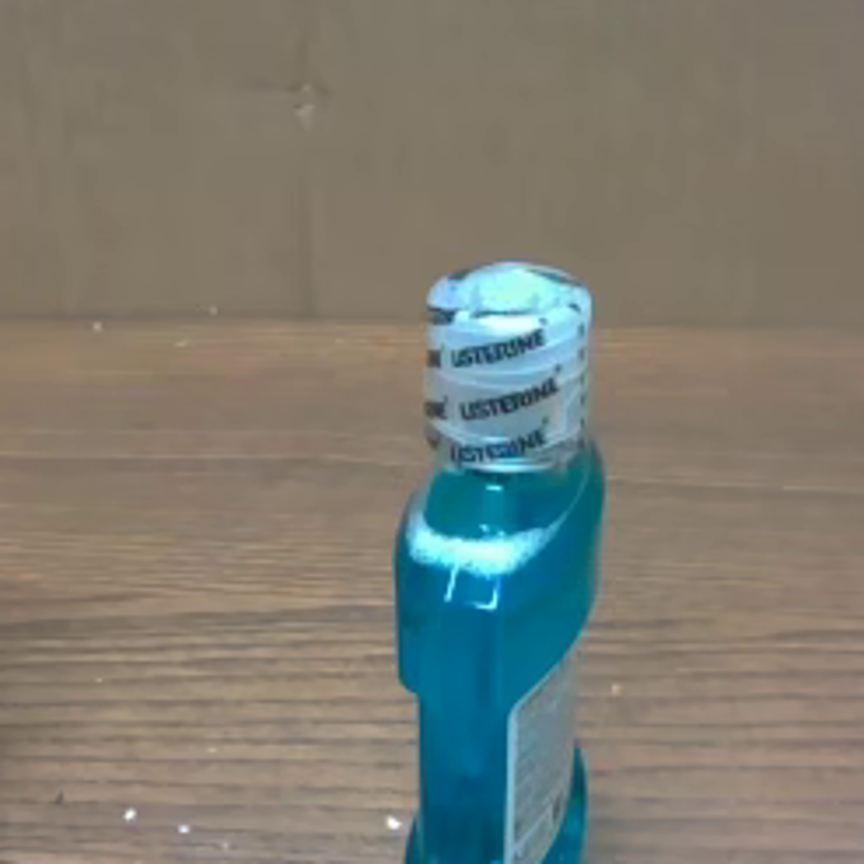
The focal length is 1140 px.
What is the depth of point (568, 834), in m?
0.258
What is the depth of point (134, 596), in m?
0.422
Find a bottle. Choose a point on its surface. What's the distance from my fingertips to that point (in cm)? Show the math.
Where the fingertips would meet: at (323, 783), depth ≈ 9.5 cm
Bottle: at (501, 512), depth ≈ 21.1 cm
Ahead = object depth - fingertip depth = 21.1 - 9.5 = 11.6 cm
Right of the fingertips ≈ 3.3 cm
Down from the fingertips ≈ -0.8 cm
Total distance = √(ahead² + right² + down²) = √(11.6² + 3.3² + (-0.8)²) = 12.1 cm
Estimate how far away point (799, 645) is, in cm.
38.0
